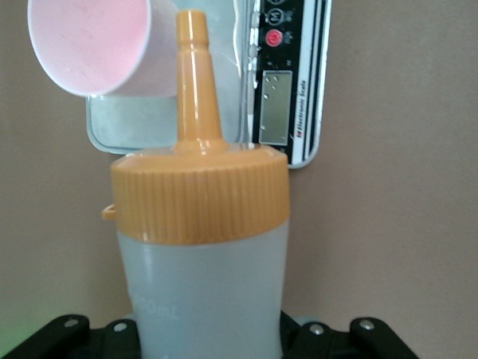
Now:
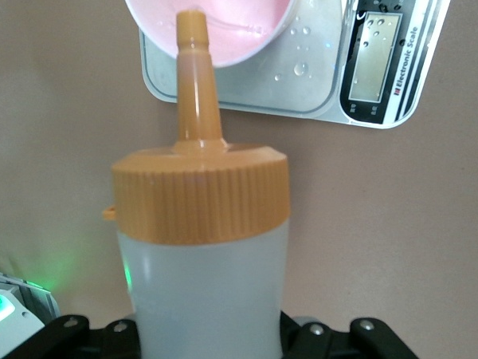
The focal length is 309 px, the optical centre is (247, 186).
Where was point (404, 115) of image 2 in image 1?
[309, 154]
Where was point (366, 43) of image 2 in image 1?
[267, 95]
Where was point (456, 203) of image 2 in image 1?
[381, 244]
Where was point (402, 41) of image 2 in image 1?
[295, 91]
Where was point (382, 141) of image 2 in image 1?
[301, 184]
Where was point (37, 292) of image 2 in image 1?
out of view
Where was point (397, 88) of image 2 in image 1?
[299, 131]
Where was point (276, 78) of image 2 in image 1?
hidden
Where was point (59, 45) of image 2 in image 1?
[33, 115]
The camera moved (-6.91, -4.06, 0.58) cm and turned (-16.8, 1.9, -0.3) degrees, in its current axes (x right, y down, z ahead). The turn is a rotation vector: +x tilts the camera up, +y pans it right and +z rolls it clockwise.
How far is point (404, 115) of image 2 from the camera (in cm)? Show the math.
Same point in image 1: (309, 154)
Lens distortion: small
Without the rotation = (309, 154) rotated by (16.8, -1.9, 0.3) degrees = (303, 58)
Parallax in x = 303 - 404 = -101 px
Pixels from centre = 303 - 247 = 56 px
Depth = (focal length * move right - pixels from centre * move ahead) / parallax = (309 * (-6.91) - 56 * 0.58) / (-101) = (-2135.19 - 32.48) / (-101) = -2167.67 / (-101) = 21.5 cm
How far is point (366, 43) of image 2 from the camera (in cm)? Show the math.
Same point in image 1: (267, 95)
Lens distortion: small
Without the rotation = (267, 95) rotated by (16.8, -1.9, 0.3) degrees = (260, -16)
Parallax in x = 260 - 366 = -106 px
Pixels from centre = 260 - 247 = 13 px
Depth = (focal length * move right - pixels from centre * move ahead) / parallax = (309 * (-6.91) - 13 * 0.58) / (-106) = (-2135.19 - 7.54) / (-106) = -2142.73 / (-106) = 20.2 cm
